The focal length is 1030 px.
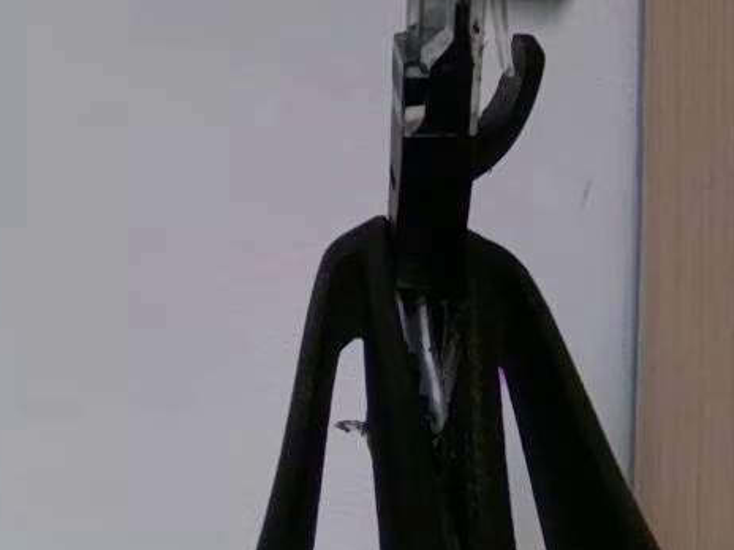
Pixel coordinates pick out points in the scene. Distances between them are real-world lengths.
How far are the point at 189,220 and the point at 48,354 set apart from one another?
0.07m

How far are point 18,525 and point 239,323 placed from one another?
0.353 ft

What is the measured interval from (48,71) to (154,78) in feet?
0.13

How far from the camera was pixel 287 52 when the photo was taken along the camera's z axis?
1.347 ft

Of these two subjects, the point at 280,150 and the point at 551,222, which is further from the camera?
the point at 551,222

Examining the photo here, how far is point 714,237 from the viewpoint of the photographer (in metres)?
0.48

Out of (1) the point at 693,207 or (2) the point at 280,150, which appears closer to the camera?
(2) the point at 280,150

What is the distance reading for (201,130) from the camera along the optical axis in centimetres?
38.4

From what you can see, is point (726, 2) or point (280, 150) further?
point (726, 2)

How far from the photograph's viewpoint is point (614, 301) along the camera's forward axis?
517 mm

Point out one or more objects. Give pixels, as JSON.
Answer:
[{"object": "plug", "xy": [440, 116]}]

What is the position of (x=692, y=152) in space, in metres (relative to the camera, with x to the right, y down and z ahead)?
(0.155, -0.058, 0.502)

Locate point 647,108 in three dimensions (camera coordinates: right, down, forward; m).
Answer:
(0.141, -0.084, 0.529)

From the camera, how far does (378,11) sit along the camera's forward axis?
44.0 centimetres

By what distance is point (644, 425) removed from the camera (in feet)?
1.64

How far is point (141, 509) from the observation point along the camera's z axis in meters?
0.36

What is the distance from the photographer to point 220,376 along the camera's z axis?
0.38m

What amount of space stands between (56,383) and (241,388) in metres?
0.07
